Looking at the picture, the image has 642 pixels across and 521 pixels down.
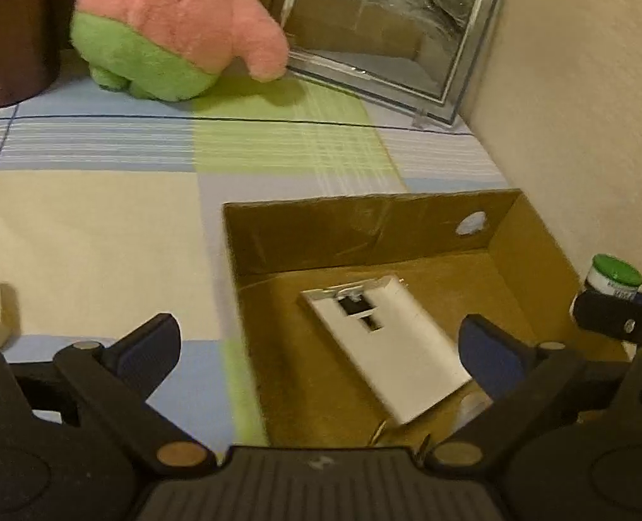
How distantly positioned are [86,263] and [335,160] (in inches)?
8.84

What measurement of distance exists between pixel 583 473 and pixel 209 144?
14.71 inches

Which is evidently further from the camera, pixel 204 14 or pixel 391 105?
pixel 391 105

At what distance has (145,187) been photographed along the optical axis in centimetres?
33.5

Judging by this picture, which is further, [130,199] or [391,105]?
[391,105]

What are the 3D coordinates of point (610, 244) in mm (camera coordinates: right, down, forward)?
(236, -7, 333)

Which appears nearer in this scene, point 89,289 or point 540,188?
point 89,289

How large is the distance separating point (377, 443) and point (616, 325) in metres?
0.141

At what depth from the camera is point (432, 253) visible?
0.343 metres

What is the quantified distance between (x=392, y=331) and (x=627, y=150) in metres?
0.232

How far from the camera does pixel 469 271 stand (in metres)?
0.345

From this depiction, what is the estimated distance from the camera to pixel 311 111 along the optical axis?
440mm

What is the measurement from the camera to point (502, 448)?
64mm

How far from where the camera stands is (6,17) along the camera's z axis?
301 mm

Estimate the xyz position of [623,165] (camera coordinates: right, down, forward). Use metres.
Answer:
(0.239, -0.068, 0.311)

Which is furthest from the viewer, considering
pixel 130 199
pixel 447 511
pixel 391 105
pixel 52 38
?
pixel 391 105

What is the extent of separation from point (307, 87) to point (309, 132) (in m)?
0.078

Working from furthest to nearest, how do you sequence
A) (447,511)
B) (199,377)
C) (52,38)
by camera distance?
1. (52,38)
2. (199,377)
3. (447,511)

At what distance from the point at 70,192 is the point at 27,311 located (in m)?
0.107

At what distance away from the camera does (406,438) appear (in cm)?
25.4

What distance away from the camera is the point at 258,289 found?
0.295m

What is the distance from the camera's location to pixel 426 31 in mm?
421

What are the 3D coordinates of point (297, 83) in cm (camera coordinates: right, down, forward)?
(-2.5, -18.4, 46.6)
